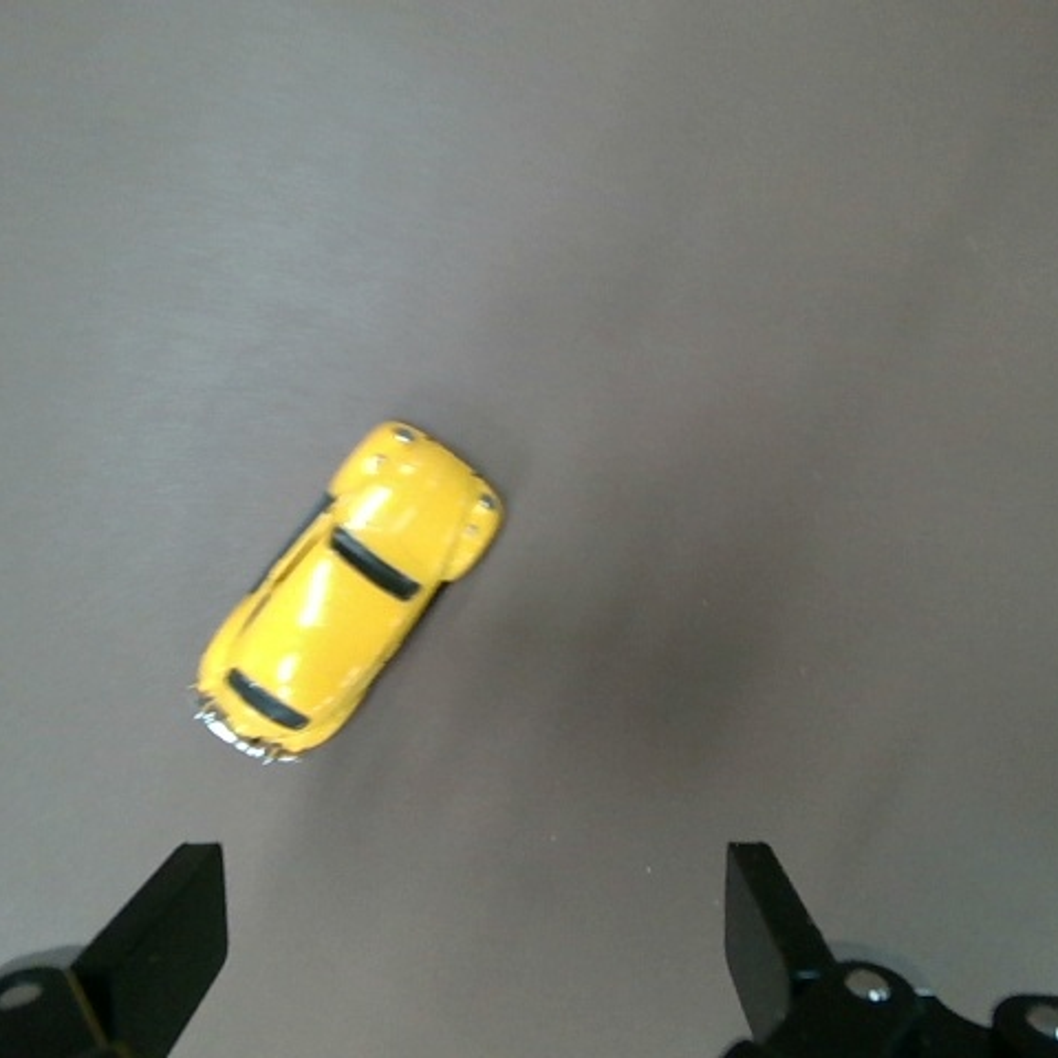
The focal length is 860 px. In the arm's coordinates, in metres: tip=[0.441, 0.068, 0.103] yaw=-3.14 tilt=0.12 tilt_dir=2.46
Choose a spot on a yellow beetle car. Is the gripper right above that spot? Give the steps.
Yellow beetle car: pixel (404, 523)
Going straight down, the gripper lands at: (465, 675)
Error right in the picture ≈ -0.016 m
Error up in the picture ≈ 0.054 m
Picture right, in the arm's axes = (cos(yaw), sin(yaw)) = (cos(-3.14), sin(-3.14)) = (-1.000, -0.002)
Picture up, in the arm's axes = (-sin(yaw), cos(yaw)) = (0.002, -1.000)
Move = error right × picture right + error up × picture up = -0.016 × (-1.000, -0.002) + 0.054 × (0.002, -1.000) = (0.016, -0.054) m
Target = tip + move = (0.441, 0.068) + (0.016, -0.054) = (0.457, 0.014) m
Length of the move = √(0.016² + (-0.054)²) = 0.056 m
Lined up (within 0.02 m)? 0.056 ≥ 0.02, so no
